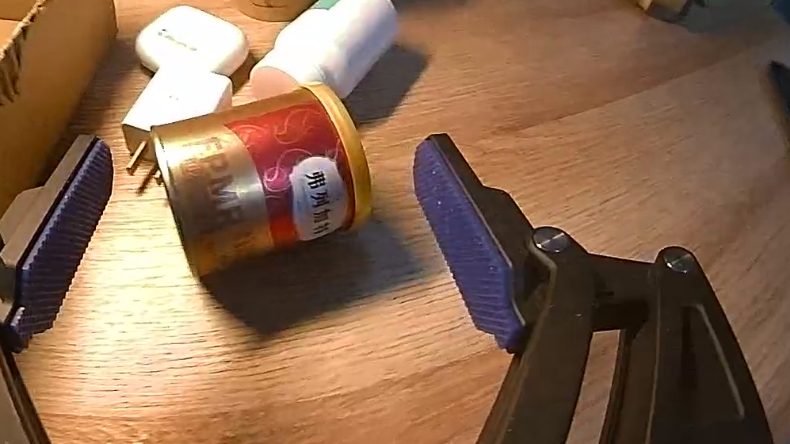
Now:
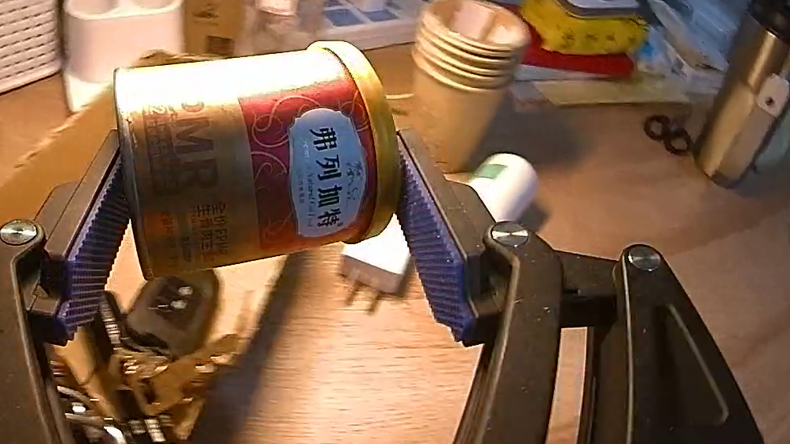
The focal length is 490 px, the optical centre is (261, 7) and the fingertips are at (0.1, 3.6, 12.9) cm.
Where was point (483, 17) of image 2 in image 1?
out of view
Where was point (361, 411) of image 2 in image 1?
[152, 342]
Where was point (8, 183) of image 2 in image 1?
out of view
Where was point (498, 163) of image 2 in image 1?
out of view
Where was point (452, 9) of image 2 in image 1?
out of view
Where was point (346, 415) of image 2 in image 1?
[131, 348]
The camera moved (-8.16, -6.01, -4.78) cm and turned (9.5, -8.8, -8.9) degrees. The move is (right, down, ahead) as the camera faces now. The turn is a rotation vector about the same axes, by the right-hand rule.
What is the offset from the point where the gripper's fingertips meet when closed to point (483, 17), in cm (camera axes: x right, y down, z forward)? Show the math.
In image 1: out of view, so can't triangulate
Depth: about 32.0 cm
Right of the camera: about 15.6 cm
Down from the camera: about 0.7 cm
From the fingertips = (right, down, depth) - fingertips = (15.6, 0.7, 32.0) - (0.1, 3.6, 12.9) = (15.5, -2.9, 19.1) cm
Between the fingers? no
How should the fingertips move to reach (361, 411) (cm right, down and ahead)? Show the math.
In image 1: (152, 342)
Lens distortion: too large to triangulate
Depth: about 16.7 cm
Right of the camera: about 4.7 cm
Down from the camera: about 18.8 cm
From the fingertips = (right, down, depth) - fingertips = (4.7, 18.8, 16.7) - (0.1, 3.6, 12.9) = (4.6, 15.2, 3.8) cm
Between the fingers? no
